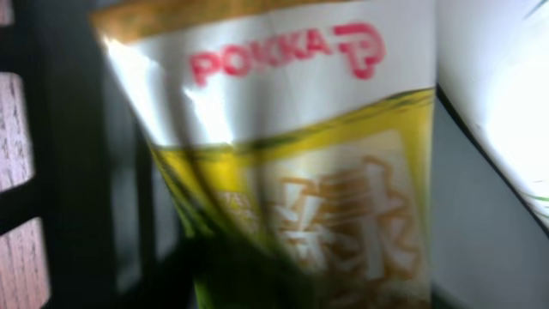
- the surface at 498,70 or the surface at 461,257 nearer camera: surface at 498,70
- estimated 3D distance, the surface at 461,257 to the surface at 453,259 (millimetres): 4
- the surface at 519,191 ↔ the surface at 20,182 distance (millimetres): 186
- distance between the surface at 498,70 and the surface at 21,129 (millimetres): 143
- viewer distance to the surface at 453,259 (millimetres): 115
